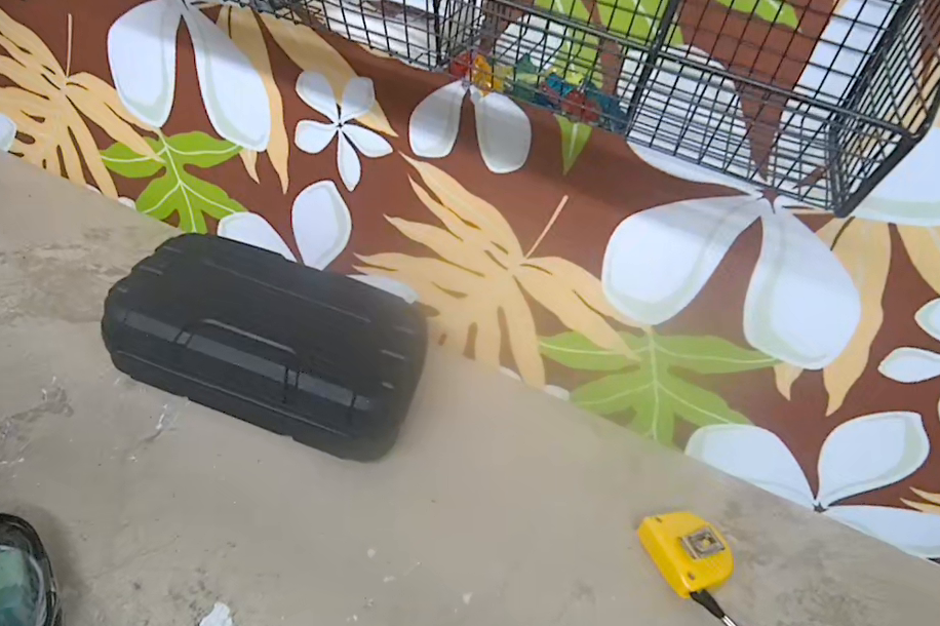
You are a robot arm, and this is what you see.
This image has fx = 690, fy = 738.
The case at pixel x=249, y=333 has a width of 13 cm.
A ruler laid along the case at pixel x=249, y=333 would read about 25 cm.
